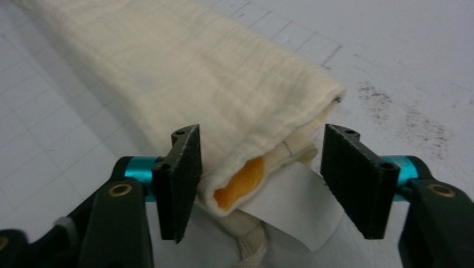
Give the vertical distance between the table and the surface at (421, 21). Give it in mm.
0 mm
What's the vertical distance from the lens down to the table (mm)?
108 mm
